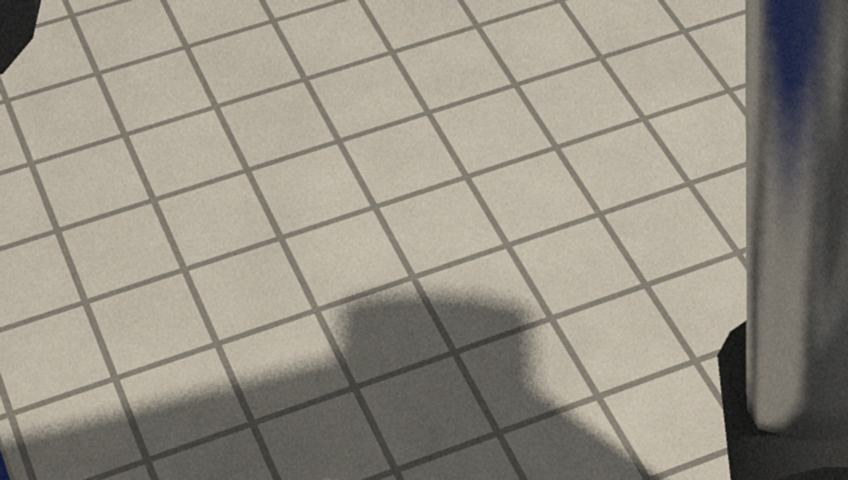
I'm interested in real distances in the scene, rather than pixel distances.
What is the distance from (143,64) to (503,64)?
0.654 ft

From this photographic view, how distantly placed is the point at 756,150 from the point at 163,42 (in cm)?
56.5

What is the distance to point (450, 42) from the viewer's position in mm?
1059

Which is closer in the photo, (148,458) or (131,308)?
(148,458)

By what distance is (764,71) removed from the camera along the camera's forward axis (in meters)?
0.534

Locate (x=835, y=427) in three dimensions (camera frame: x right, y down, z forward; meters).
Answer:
(0.139, 0.063, 0.643)

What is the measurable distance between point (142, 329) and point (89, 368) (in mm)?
33

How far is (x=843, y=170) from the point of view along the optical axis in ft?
1.793

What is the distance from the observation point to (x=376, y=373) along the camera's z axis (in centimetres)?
91.0

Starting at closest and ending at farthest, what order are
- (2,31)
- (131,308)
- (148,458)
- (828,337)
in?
(2,31)
(828,337)
(148,458)
(131,308)

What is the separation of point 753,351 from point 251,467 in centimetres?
31.0

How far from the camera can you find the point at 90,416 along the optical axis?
898 millimetres

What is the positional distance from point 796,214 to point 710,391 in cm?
34.1

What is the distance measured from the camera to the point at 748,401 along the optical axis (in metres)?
0.670

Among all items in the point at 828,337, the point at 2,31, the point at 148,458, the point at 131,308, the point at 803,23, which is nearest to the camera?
the point at 2,31

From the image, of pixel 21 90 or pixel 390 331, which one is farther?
pixel 21 90

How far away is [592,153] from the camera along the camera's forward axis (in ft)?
3.282

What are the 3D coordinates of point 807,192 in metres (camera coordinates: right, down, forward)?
(0.112, -0.014, 0.557)

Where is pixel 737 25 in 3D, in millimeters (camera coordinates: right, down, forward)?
(175, -120, 1062)

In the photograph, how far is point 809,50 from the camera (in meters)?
0.514

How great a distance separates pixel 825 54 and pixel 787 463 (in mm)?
186

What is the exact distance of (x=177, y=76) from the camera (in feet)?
3.435
